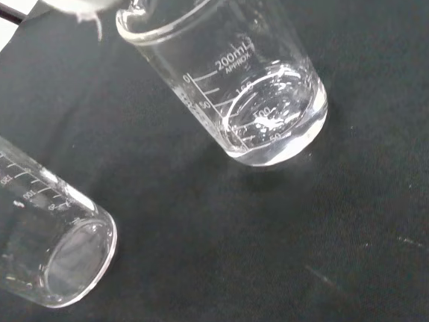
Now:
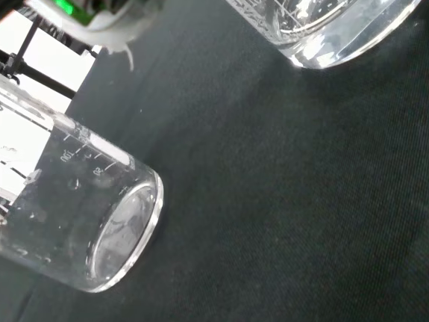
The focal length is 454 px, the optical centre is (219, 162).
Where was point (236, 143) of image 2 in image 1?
[183, 202]
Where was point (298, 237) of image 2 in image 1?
[239, 279]
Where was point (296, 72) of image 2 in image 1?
[229, 160]
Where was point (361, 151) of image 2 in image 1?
[278, 230]
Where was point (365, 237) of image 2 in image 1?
[281, 284]
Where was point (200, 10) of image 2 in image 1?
[129, 64]
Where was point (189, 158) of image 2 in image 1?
[138, 204]
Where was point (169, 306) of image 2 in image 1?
[137, 321]
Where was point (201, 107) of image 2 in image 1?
[145, 163]
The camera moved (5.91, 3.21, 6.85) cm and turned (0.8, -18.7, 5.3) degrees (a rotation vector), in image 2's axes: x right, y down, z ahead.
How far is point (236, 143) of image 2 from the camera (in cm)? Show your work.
Match in image 1: (183, 202)
Lens distortion: small
With the camera's turn undone = (183, 202) rotated by (-0.8, 18.7, -5.3) degrees = (338, 206)
Shift in x = 338 - 236 = 102 px
Pixels from centre = 338 - 219 = 119 px
Depth = (focal length × move right - pixels from centre × move ahead) / shift = (454 × 5.91 - 119 × 6.85) / 102 = (2683.14 - 815.15) / 102 = 1867.99 / 102 = 18.3 cm
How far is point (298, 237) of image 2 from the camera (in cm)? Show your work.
Match in image 1: (239, 279)
Lens distortion: small
With the camera's turn undone = (239, 279) rotated by (-0.8, 18.7, -5.3) degrees = (408, 285)
Shift in x = 408 - 298 = 110 px
Pixels from centre = 408 - 219 = 189 px
Depth = (focal length × move right - pixels from centre × move ahead) / shift = (454 × 5.91 - 189 × 6.85) / 110 = (2683.14 - 1294.65) / 110 = 1388.49 / 110 = 12.6 cm
